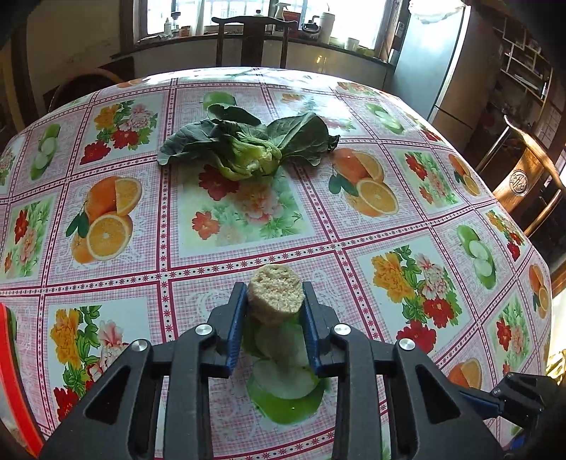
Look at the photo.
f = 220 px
Which one's nearer, pixel x=204, y=318 or pixel x=408, y=231? Tell me briefly.
Pixel x=204, y=318 is the nearer one.
Estimate depth: pixel x=269, y=250. I need it in cm. Tell me briefly.
Roughly 15.1 cm.
If you measured from the camera, would pixel x=448, y=290 or pixel x=194, y=64 be closer? Tell me briefly.
Pixel x=448, y=290 sits closer.
In terms of distance to the camera, which is greater: pixel x=96, y=228 or pixel x=266, y=311? Tell me briefly.
Pixel x=96, y=228, I'd say.
How far is pixel x=448, y=290 to pixel x=204, y=318 (cm)? Tell me briefly.
~20.4 cm
Kindly provide the distance between pixel x=96, y=228 and pixel x=266, y=311. I need it in cm. Tell me briefly.
About 15.6 cm, straight-line.
